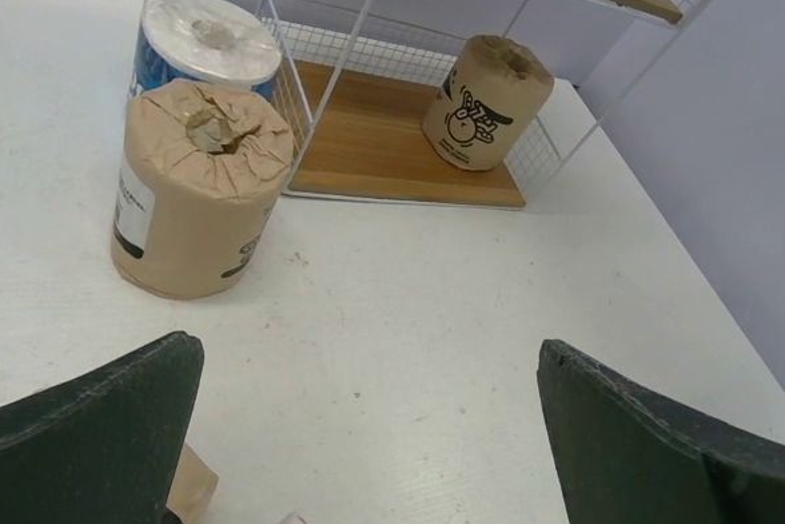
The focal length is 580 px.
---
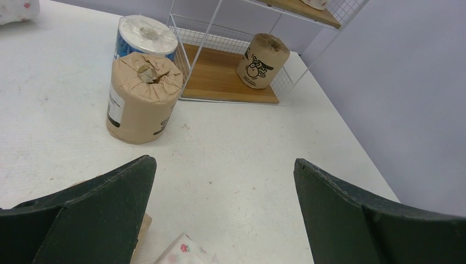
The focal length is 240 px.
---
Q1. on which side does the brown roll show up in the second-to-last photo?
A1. left

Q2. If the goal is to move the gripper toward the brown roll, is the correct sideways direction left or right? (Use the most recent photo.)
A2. left

